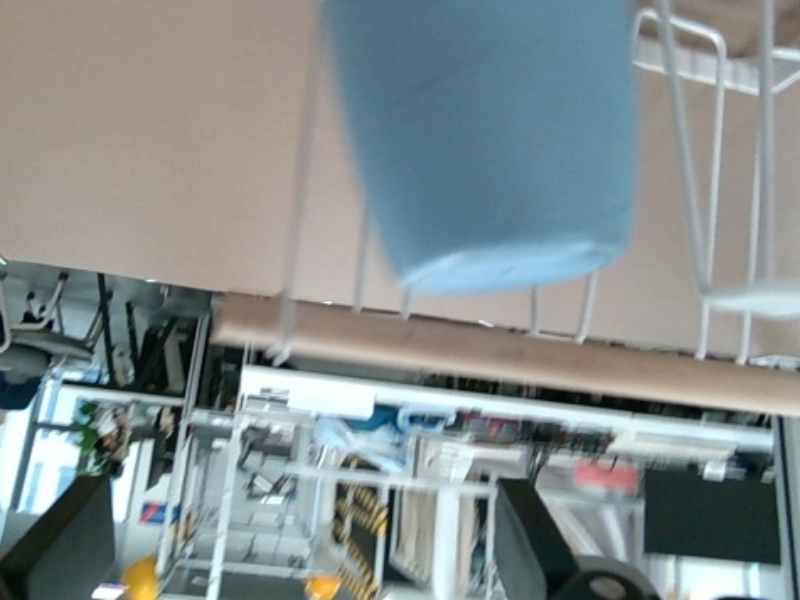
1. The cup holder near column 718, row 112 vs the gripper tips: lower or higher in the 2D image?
higher
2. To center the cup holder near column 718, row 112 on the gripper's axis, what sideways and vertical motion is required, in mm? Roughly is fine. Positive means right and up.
(198, 127)
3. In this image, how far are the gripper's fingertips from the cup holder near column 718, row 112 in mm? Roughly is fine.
294
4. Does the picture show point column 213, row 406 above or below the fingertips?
above
